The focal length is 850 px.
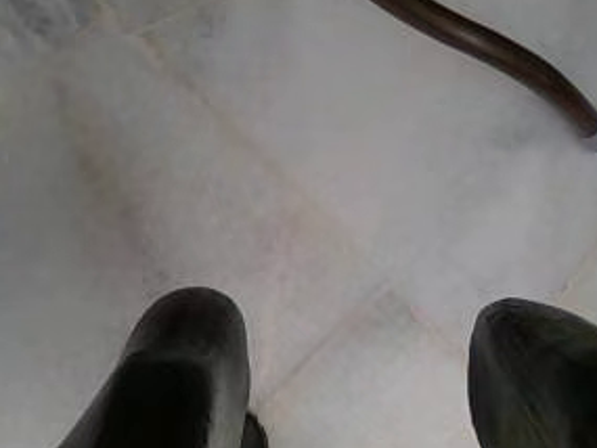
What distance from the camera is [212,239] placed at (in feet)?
2.14

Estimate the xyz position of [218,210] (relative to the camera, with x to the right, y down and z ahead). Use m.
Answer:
(-0.063, -0.010, 0.657)

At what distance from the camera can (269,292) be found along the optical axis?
65.0cm

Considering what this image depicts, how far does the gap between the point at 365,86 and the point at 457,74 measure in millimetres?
75

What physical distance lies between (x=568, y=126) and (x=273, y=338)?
0.29m

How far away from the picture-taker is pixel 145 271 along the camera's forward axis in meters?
0.65

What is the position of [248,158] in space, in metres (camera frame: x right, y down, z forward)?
(-0.040, -0.051, 0.664)

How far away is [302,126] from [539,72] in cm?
18.3

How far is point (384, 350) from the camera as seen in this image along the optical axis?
64.8 cm

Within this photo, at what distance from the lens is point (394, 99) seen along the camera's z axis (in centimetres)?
67.8

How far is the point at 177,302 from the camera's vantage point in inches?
3.72

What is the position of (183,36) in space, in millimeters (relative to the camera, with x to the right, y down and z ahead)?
(-92, -148, 675)

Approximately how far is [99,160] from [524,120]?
13.34 inches

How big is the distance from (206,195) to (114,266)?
0.295 feet

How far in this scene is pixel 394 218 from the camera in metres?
0.66

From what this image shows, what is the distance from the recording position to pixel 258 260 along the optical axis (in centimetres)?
65.3

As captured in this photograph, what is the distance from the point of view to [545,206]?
675mm

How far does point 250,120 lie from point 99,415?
0.60 meters
